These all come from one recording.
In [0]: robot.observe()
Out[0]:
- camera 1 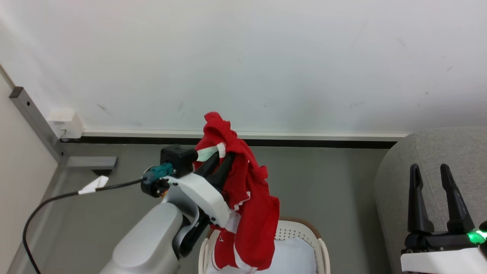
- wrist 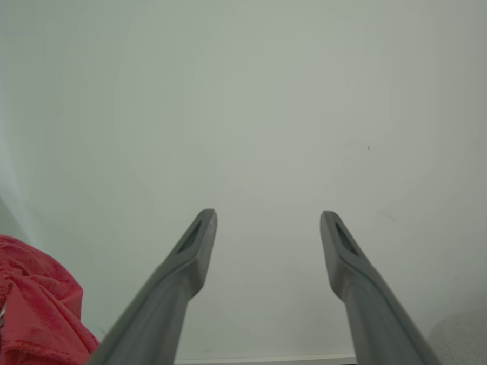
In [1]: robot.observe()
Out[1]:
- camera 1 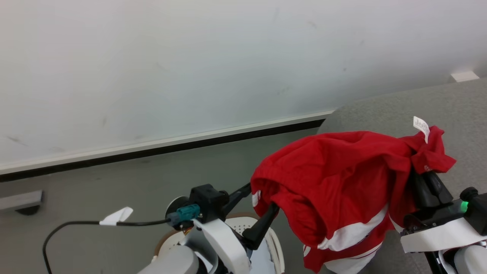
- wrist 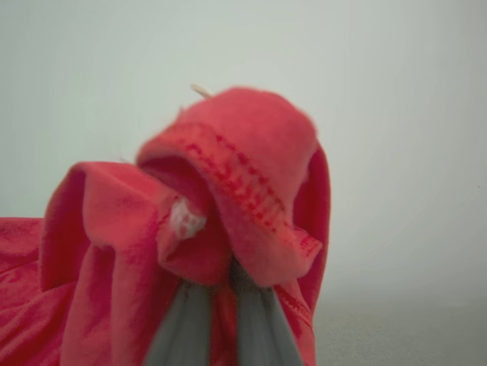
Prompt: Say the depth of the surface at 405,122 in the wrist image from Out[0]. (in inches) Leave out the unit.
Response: 21.1

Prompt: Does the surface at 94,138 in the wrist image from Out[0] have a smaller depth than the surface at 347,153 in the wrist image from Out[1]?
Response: No.

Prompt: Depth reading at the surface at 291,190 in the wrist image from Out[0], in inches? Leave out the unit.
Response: 24.8

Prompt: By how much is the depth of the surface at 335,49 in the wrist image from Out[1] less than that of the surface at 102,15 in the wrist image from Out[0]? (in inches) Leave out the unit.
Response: 4.1

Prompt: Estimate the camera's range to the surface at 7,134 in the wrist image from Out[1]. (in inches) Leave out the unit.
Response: 25.8

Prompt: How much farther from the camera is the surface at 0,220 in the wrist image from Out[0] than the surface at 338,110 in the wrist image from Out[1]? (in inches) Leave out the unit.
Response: 12.2

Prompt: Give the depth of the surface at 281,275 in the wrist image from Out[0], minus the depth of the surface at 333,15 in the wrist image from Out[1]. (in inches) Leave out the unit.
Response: 3.7

